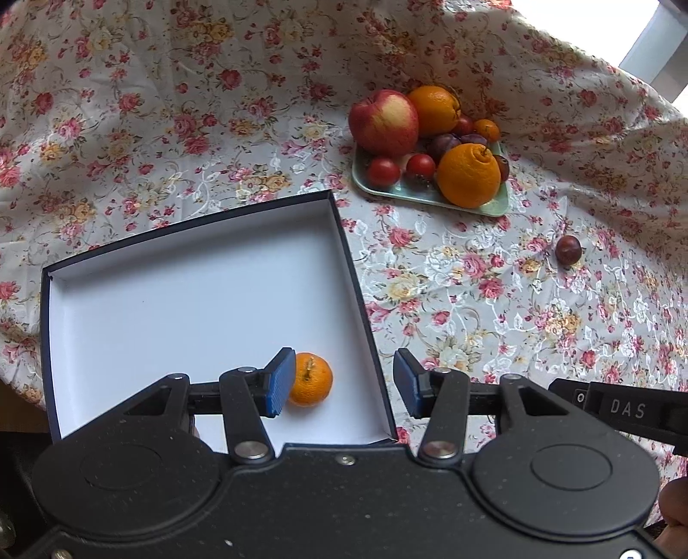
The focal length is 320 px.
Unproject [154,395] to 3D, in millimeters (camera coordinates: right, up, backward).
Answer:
(-57, -34, -78)

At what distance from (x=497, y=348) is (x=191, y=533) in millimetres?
303

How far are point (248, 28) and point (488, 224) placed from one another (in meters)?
0.346

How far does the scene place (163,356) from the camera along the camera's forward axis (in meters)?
0.251

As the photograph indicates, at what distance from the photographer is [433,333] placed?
28.5 centimetres

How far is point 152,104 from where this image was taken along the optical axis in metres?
0.272

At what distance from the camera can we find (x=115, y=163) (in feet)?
0.918

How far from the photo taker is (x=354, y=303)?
0.260 m

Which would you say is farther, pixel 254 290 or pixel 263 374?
pixel 254 290

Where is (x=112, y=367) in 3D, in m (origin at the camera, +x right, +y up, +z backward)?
(-0.227, -0.084, -0.242)

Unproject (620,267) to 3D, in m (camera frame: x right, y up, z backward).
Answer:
(0.389, 0.018, -0.336)

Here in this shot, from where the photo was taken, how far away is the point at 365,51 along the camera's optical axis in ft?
1.013

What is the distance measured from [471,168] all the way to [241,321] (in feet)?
0.845

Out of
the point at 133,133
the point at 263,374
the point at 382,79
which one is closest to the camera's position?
the point at 263,374

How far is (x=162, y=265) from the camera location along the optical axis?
277 mm

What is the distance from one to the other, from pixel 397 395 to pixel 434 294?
100mm

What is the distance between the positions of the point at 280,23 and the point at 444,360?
38.9 cm

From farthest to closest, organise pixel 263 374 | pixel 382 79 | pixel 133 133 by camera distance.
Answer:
pixel 382 79 > pixel 133 133 > pixel 263 374

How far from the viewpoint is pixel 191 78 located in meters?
0.275

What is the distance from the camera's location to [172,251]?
0.276 meters

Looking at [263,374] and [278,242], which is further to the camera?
[278,242]

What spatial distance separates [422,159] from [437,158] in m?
0.028

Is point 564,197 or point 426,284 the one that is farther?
point 564,197
